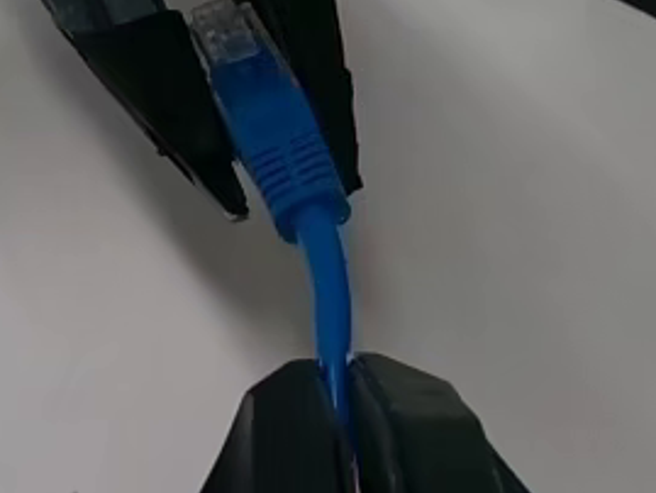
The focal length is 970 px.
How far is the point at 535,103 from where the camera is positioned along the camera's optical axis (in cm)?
21.9

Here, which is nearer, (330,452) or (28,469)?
(330,452)

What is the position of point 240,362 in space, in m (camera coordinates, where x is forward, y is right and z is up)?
(0.171, -0.016, -0.021)

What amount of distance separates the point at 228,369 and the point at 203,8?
0.06 m

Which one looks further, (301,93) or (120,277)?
(120,277)

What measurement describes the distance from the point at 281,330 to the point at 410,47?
0.269 feet

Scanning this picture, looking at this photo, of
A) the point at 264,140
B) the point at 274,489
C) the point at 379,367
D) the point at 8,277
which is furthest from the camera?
the point at 8,277

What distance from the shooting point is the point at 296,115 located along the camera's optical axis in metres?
0.13

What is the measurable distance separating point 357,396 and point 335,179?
46 millimetres

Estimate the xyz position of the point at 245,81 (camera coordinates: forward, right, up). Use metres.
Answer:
(0.136, -0.012, 0.023)

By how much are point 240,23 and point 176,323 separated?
0.192 ft

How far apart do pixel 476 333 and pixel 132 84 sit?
8.1 centimetres

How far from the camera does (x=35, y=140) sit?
19.6cm

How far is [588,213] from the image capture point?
0.663ft

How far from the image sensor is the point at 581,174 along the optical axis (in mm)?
208

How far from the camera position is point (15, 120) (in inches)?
7.82

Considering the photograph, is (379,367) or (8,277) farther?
(8,277)

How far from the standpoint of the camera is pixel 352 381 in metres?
0.09

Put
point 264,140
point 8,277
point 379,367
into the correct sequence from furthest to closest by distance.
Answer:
1. point 8,277
2. point 264,140
3. point 379,367

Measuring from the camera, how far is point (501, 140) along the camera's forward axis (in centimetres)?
21.1

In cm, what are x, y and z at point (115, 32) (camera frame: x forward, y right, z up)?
(13.5, -3.0, 3.0)

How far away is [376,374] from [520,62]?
0.15 m

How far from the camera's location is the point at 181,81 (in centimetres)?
13.5
